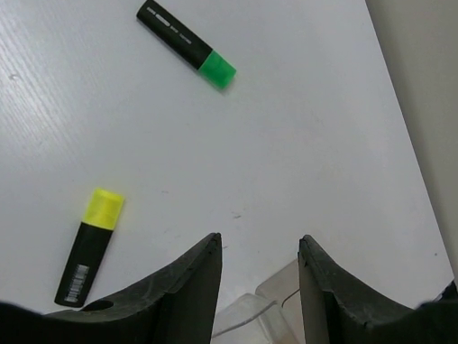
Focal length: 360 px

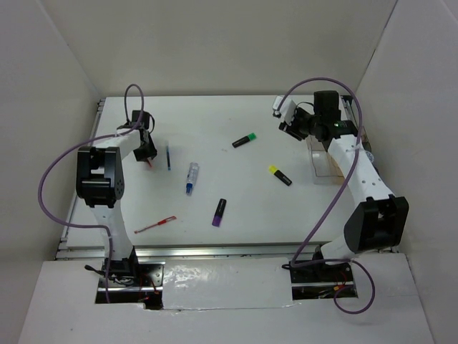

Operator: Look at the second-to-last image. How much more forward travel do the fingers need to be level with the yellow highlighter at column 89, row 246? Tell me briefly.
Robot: Approx. 8.1 cm.
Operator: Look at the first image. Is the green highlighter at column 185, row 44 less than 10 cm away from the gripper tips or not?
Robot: no
